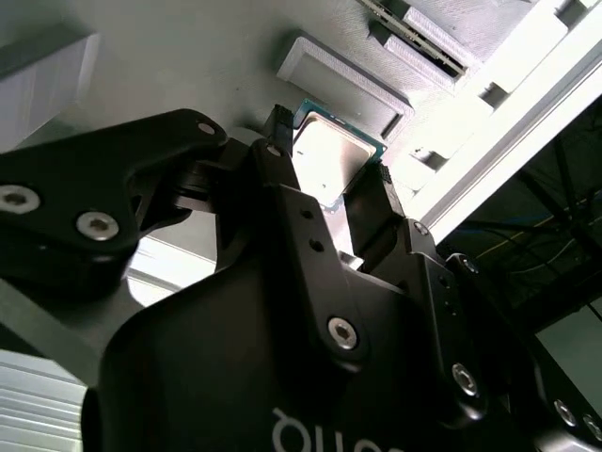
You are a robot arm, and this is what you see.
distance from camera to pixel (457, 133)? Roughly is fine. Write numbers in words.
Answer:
eighteen centimetres
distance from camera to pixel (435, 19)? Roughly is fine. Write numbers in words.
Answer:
fifteen centimetres
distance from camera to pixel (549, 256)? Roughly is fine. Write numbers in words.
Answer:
one hundred thirty-five centimetres
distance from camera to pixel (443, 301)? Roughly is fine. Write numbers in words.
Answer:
nine centimetres
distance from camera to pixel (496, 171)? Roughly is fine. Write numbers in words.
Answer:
twenty centimetres
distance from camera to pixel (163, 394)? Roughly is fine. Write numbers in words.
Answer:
five centimetres
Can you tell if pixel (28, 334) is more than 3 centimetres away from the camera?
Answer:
yes
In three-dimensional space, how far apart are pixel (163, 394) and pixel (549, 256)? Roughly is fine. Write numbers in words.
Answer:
one hundred sixty-one centimetres
